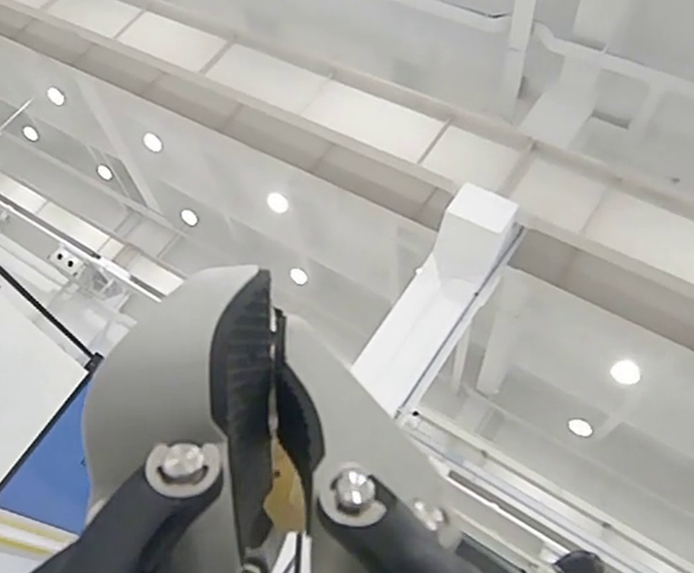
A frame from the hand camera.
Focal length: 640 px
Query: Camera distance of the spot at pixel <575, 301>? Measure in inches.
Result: 192.7 in
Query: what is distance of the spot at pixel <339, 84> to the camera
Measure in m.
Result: 5.441 m
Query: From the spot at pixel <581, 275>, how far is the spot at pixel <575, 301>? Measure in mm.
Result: 207 mm
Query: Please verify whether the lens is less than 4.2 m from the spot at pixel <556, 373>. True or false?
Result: false
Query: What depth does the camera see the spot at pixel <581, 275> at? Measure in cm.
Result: 483.5 cm
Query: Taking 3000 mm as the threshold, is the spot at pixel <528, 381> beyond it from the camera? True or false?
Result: true
